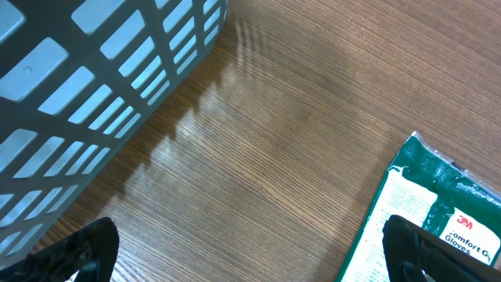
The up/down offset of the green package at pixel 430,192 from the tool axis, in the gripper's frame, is 9 centimeters down.
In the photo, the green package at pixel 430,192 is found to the right of the gripper.
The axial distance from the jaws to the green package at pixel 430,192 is 14 centimeters.
